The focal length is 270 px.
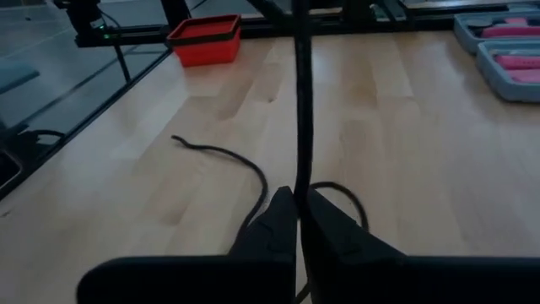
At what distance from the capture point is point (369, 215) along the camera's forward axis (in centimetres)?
21.0

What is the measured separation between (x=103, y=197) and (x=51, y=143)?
145 millimetres

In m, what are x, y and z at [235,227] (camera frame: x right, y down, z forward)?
(-0.029, 0.058, 0.216)

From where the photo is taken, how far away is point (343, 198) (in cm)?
22.6

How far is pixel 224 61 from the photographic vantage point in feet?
1.523

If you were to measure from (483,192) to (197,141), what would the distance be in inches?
10.65

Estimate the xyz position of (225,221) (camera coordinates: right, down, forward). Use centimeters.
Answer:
(-3.8, 5.5, 22.1)

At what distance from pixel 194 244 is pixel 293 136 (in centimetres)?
14.8

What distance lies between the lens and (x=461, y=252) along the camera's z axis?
0.181m

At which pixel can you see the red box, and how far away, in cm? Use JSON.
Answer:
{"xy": [205, 36], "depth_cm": 43.9}

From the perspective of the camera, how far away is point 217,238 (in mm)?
210

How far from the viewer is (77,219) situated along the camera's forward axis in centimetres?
24.0

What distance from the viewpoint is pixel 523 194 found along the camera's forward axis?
8.20 inches

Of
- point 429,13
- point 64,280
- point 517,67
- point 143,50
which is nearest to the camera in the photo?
point 64,280

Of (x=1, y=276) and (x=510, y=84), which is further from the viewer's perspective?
(x=510, y=84)

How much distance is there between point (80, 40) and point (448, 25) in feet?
2.509

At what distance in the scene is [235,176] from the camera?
0.850 feet

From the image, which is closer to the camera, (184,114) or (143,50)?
(184,114)
